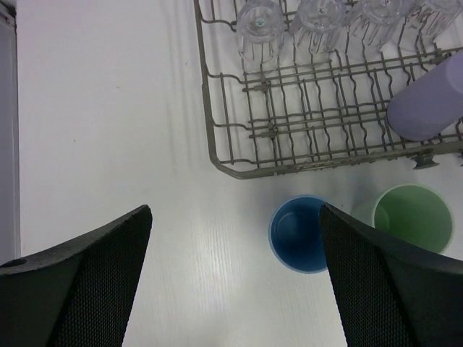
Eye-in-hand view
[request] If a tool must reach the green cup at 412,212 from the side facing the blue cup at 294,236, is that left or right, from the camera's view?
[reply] Left
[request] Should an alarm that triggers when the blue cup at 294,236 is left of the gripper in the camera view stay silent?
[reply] Yes
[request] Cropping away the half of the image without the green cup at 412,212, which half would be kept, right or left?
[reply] Right
